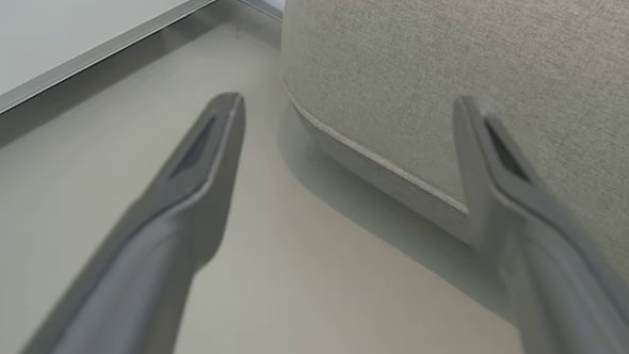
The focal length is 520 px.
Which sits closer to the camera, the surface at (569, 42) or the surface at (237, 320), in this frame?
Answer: The surface at (569, 42)
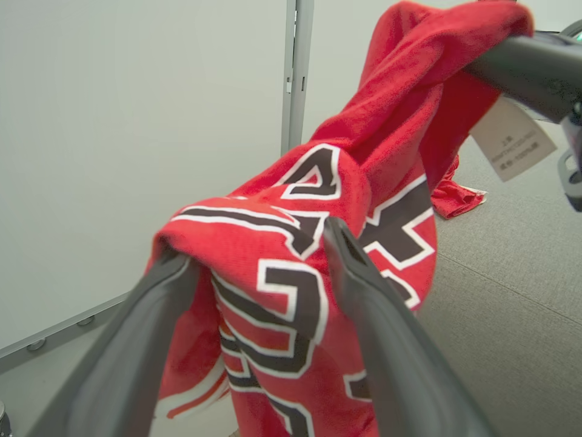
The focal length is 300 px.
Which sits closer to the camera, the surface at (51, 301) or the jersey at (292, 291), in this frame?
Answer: The jersey at (292, 291)
